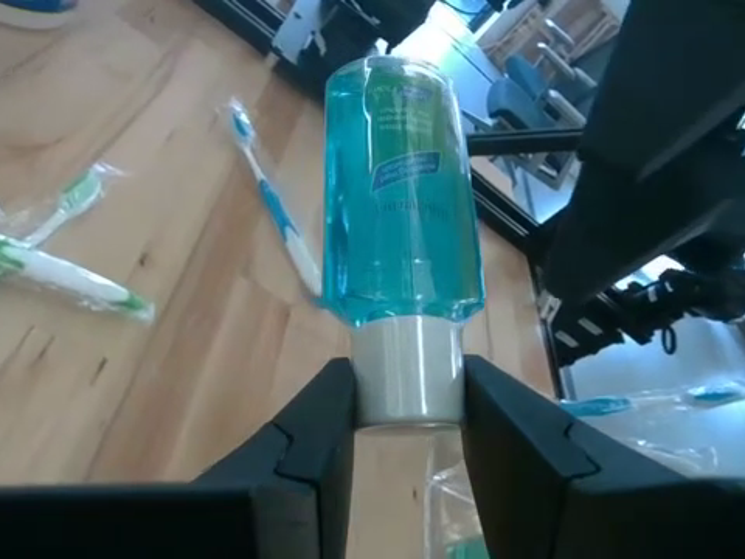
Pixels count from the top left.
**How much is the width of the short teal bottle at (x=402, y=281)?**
Approx. 33 millimeters.

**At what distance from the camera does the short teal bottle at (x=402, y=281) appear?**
Approx. 100 millimeters.

